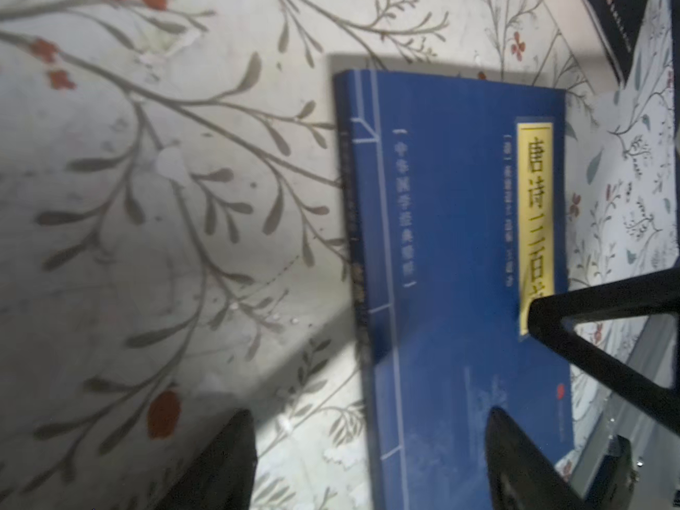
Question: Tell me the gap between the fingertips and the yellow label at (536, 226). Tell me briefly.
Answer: It measures 113 millimetres.

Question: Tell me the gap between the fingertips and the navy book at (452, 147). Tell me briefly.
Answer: It measures 87 millimetres.

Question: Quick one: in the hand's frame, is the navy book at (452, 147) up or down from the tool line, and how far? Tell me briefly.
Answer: Move 56 millimetres up.

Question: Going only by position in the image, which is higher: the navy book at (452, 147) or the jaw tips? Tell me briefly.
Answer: In the image, the navy book at (452, 147) appears higher than the jaw tips.

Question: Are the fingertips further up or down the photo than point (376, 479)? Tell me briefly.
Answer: In the photo, the fingertips appear further up.

